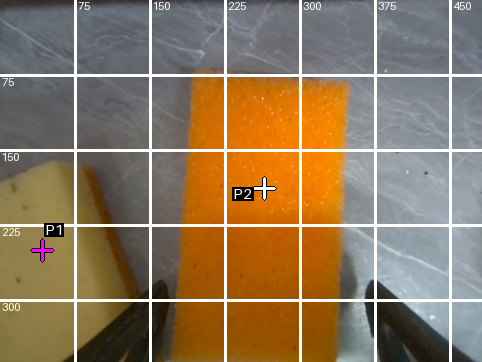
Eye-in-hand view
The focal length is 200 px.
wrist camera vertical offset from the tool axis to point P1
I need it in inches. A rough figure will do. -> up by 1
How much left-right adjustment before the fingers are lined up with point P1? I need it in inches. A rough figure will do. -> left by 4
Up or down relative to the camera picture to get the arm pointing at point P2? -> up
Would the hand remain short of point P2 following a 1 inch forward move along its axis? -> No
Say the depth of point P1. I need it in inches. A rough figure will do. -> 3
